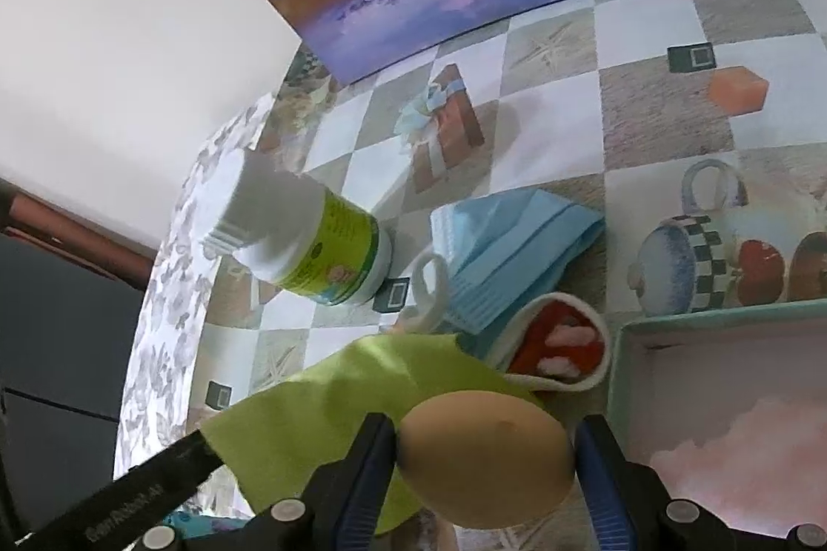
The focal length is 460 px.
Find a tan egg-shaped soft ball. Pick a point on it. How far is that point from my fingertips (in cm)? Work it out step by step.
Where the fingertips would meet: pixel (483, 428), depth ~ 12.9 cm
Tan egg-shaped soft ball: pixel (485, 458), depth ~ 11.0 cm
Ahead = object depth - fingertip depth = 11.0 - 12.9 = -1.9 cm
Right of the fingertips ~ 0.1 cm
Down from the fingertips ~ 0.3 cm
Total distance = sqrt(ahead**2 + right**2 + down**2) = sqrt((-1.9)**2 + 0.1**2 + 0.3**2) = 1.9 cm
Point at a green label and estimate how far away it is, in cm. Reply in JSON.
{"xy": [341, 254], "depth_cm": 21.8}
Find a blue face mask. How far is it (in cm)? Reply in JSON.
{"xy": [510, 244], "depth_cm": 16.8}
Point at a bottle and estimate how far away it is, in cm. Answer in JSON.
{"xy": [300, 238], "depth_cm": 19.8}
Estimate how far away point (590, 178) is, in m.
0.198
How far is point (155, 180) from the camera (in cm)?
74.5
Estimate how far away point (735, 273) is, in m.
0.151
